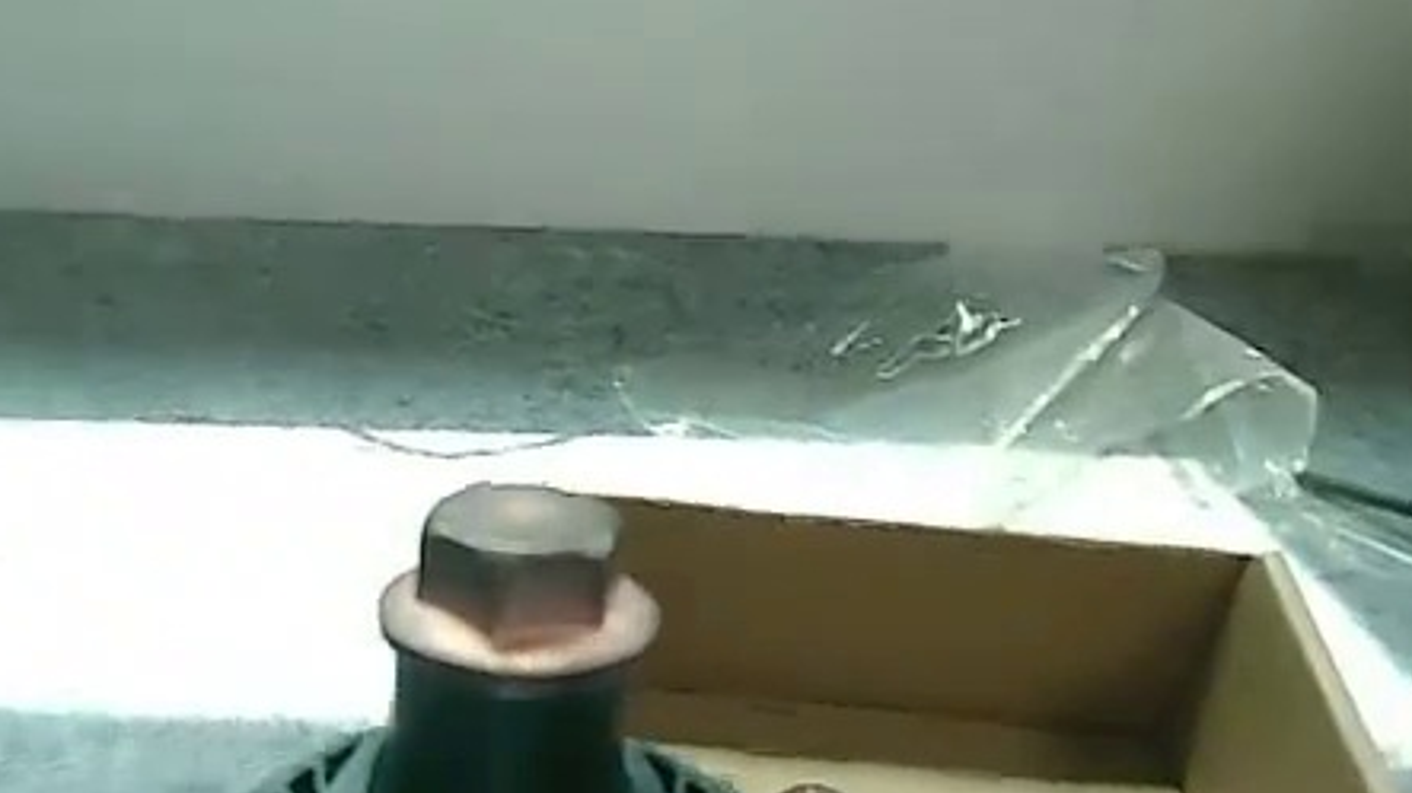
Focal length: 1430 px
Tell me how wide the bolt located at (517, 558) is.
It measures about 1.4 centimeters.
